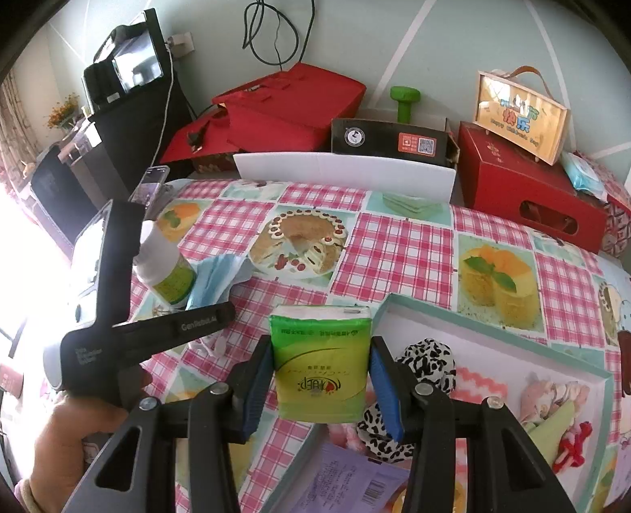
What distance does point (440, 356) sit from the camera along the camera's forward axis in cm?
14.8

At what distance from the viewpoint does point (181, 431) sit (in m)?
0.058

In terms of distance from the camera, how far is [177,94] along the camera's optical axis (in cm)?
56.5

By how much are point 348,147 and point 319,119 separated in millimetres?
76

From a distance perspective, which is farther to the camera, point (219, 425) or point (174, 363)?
point (174, 363)

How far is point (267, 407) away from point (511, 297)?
26.5 centimetres

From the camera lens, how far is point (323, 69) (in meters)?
0.491

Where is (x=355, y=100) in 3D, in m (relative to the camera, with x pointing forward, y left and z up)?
(0.438, -0.080, 0.326)

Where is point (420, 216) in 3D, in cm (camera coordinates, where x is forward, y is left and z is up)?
(29.5, -13.4, 5.3)

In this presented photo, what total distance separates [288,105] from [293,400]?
450 millimetres

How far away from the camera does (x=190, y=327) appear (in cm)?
13.2

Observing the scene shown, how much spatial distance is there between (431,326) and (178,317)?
0.200 metres

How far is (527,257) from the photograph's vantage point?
228 mm

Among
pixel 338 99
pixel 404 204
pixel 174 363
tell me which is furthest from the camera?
pixel 338 99

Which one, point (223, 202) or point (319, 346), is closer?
point (319, 346)

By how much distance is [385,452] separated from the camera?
0.116 meters

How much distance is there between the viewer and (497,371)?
0.514 feet
